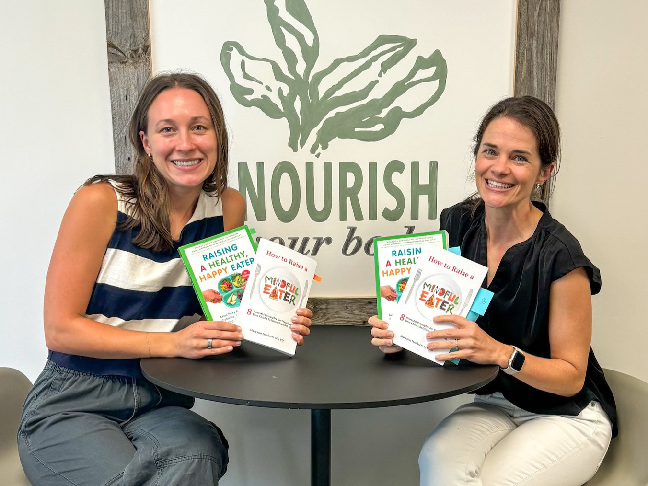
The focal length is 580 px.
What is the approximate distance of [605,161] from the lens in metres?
2.24

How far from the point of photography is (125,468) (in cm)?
151

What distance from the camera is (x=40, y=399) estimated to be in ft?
5.45

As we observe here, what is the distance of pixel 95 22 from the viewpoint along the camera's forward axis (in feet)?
7.21

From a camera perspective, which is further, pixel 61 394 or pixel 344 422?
pixel 344 422

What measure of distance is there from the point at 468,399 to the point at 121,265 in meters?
1.51

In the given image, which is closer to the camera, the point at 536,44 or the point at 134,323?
the point at 134,323

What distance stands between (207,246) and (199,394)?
0.47m

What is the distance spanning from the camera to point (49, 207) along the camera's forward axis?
90.3 inches

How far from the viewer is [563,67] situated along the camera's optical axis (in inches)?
86.5

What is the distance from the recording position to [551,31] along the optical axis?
2142mm

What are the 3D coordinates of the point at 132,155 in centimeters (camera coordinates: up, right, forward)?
(33, -72, 220)

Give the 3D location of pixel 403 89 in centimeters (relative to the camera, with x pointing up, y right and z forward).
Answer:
(58, 30, 218)

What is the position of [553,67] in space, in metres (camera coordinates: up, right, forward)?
(0.67, 0.87, 2.15)

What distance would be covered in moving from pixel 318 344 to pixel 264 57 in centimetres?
109

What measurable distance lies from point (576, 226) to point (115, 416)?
1819 mm

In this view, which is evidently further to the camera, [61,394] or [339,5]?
[339,5]

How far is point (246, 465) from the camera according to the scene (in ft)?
8.01

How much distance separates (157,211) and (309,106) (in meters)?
0.77

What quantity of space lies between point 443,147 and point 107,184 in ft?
4.01

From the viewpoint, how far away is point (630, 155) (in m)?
2.24
